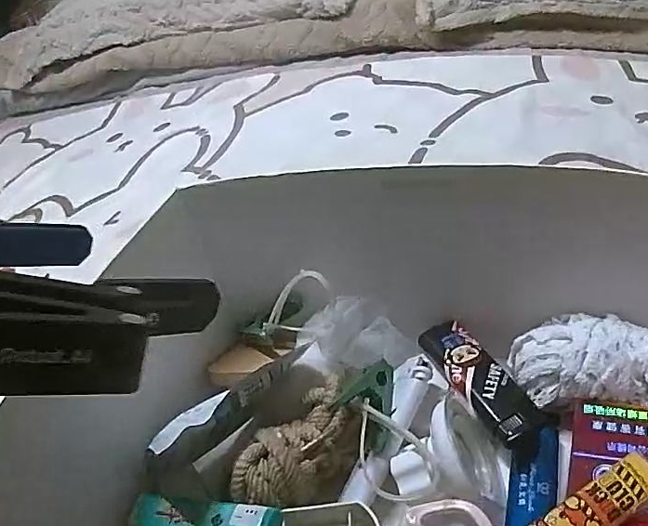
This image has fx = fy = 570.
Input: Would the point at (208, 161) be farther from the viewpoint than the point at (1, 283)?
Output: yep
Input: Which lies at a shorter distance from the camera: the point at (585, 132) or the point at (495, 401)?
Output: point at (495, 401)
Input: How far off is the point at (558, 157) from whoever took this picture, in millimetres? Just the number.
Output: 451
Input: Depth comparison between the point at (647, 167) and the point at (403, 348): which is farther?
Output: point at (647, 167)
